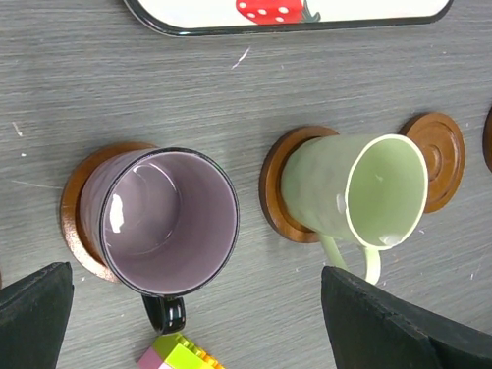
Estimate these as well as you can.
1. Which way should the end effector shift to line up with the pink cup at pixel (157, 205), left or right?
Left
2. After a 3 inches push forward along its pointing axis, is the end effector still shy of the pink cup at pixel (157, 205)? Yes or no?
Yes
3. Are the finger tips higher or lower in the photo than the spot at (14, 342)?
Higher
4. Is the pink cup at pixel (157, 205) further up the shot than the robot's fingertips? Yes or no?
Yes
